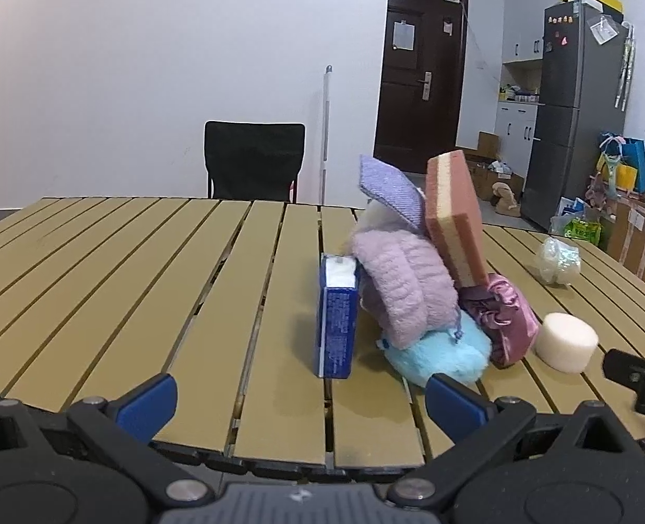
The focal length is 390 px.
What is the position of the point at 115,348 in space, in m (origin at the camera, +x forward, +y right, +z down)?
(0.274, -0.164, 0.068)

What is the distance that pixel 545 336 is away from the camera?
0.31 metres

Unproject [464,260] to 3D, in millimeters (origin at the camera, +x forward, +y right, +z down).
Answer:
(274, 104, -2)

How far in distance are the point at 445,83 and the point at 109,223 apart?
401.9cm

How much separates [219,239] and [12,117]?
2154mm

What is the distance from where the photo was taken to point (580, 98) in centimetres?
208.4

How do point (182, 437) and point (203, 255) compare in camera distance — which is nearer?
point (182, 437)

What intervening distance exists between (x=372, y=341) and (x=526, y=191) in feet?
10.11

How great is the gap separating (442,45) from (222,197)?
341.1 cm

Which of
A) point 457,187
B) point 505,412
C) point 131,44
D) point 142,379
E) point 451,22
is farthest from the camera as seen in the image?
point 451,22

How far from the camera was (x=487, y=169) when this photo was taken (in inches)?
132.68

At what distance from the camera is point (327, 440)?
0.22m

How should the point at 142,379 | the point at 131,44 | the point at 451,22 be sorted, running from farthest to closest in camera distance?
the point at 451,22 > the point at 131,44 > the point at 142,379

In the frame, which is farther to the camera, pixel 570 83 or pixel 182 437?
pixel 570 83

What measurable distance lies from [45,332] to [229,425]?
7.78 inches

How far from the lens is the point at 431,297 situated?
0.25 meters

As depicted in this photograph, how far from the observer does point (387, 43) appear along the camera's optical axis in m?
3.57

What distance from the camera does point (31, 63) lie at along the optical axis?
1512 millimetres

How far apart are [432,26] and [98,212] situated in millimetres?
4068

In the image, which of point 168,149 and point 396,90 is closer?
point 168,149

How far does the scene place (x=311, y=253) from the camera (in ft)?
1.61

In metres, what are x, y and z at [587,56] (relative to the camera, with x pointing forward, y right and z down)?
(1.958, 1.853, -1.448)

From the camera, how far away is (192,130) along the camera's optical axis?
5.680 ft
